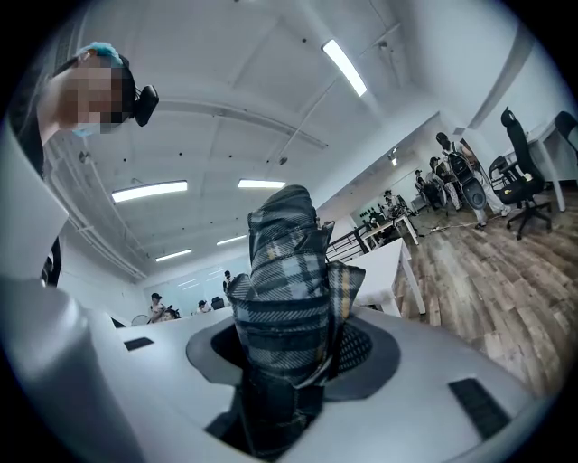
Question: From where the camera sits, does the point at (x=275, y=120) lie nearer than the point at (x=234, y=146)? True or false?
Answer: true

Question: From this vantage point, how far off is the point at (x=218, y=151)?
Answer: 260 cm

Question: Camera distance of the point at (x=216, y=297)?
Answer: 487 cm

